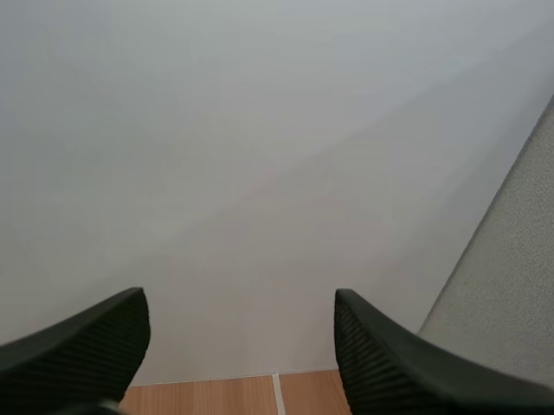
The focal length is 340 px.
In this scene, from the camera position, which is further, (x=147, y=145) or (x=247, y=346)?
(x=247, y=346)

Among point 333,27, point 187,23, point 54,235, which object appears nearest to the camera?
point 187,23

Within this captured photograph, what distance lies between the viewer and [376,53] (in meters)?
0.31

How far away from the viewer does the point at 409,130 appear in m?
0.37

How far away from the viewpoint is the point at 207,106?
0.32 meters

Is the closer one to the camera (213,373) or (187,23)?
(187,23)

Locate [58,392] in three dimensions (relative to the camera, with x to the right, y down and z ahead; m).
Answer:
(-0.047, 0.039, 0.071)

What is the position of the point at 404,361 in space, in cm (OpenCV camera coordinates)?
(2.5, 3.0, 6.5)

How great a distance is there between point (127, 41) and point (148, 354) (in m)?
0.45

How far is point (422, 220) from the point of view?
456mm

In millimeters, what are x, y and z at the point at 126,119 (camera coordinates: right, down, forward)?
(-142, -85, 310)

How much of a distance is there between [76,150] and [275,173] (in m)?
0.20

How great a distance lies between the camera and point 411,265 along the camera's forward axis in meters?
0.51

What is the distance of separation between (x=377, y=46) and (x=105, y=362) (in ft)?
1.07

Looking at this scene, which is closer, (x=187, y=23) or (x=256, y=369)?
(x=187, y=23)

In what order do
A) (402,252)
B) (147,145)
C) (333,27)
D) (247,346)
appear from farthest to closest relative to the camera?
1. (247,346)
2. (402,252)
3. (147,145)
4. (333,27)

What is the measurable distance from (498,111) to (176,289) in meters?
0.45

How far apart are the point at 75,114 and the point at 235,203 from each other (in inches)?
6.98

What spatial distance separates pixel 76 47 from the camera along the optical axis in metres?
0.27

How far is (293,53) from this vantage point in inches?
11.87

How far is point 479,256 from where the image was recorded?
0.49m

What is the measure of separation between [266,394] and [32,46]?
573mm

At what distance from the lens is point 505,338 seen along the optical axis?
454mm
